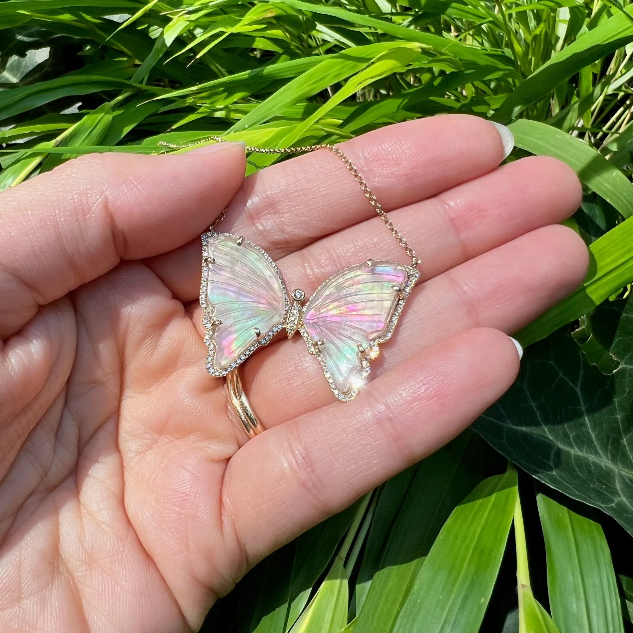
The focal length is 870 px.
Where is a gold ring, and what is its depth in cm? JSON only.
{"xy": [242, 404], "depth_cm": 15.7}
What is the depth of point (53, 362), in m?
0.150
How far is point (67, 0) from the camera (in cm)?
17.1
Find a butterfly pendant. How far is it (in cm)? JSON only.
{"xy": [319, 320], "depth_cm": 16.2}
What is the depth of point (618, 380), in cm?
15.2
